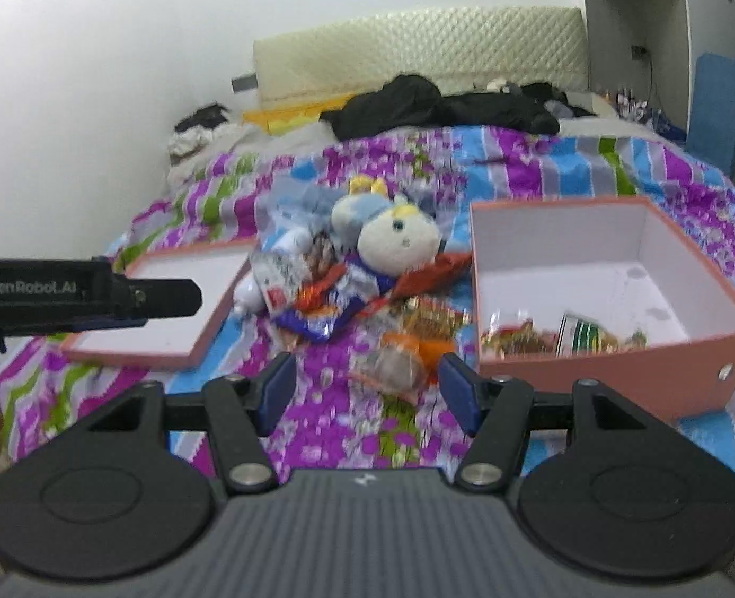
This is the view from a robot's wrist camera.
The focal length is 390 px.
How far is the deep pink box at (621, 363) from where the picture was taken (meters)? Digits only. 0.281
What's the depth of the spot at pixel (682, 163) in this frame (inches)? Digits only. 27.1
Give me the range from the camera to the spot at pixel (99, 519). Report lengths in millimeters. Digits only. 41
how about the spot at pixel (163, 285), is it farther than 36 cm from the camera No.
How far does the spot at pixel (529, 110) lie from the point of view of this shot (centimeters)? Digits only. 95.5
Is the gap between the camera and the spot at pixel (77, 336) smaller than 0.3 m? No.
